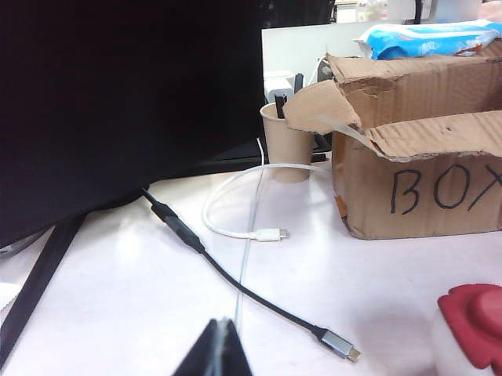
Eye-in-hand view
How far forward is the paper cup near (285, 145), measured from the fingertips along where the gripper points?
A. 35.5 cm B. 138.8 cm C. 70.2 cm D. 18.0 cm
A
How far forward along the tool axis does the box near (423, 197) sit relative to the gripper's fingertips?
A. 110.1 cm B. 23.2 cm C. 239.6 cm D. 50.6 cm
B
Which way is the box near (423, 197) from the fingertips, left or right, and how far?
A. 16.6 cm to the right B. 16.6 cm to the left
A
Sideways, where's the paper cup near (285, 145) compared to the fingertips?
A. 4.1 cm to the left B. 4.1 cm to the right
B
